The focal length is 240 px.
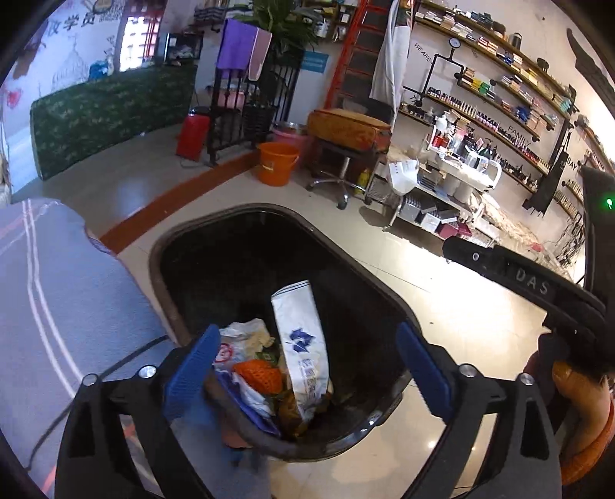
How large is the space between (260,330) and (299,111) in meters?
2.096

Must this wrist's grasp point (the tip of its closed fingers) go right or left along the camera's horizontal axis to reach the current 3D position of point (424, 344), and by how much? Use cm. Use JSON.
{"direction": "right", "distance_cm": 4.6}

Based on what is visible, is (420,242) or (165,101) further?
(165,101)

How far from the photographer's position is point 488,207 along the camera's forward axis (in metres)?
1.379

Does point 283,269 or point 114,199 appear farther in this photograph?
point 114,199

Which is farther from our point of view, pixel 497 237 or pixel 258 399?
pixel 497 237

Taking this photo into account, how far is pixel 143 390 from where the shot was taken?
5.1cm

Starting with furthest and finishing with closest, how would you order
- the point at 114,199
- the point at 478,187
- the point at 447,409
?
the point at 478,187 → the point at 114,199 → the point at 447,409

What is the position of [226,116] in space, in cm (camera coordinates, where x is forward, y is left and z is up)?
(126.0, 53.5, 91.8)

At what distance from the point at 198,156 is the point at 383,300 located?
1575 mm

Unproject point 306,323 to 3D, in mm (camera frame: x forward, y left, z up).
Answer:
(312, 4, -88)

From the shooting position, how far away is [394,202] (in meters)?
1.624

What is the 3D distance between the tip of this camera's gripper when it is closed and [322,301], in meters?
0.203

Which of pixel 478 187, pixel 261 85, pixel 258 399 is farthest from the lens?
pixel 261 85

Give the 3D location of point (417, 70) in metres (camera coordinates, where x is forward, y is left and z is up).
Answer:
(1.269, -0.853, 1.484)

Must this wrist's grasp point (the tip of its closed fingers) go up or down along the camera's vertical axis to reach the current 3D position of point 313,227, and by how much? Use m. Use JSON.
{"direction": "up", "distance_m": 0.074}

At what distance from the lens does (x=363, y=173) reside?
1725 mm

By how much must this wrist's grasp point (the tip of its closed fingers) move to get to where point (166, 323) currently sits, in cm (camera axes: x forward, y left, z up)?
(3.4, 11.8, -1.9)

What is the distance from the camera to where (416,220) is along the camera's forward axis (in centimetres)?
137.6

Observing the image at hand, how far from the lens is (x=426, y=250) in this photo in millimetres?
1463

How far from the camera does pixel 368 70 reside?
132.3 centimetres

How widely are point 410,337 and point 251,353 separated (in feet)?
1.230

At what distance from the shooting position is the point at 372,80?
134.5 centimetres

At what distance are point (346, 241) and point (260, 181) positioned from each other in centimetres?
78.2

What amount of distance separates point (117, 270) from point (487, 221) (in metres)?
1.996

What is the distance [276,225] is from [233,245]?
0.068 metres

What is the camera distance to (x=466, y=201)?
134.1cm
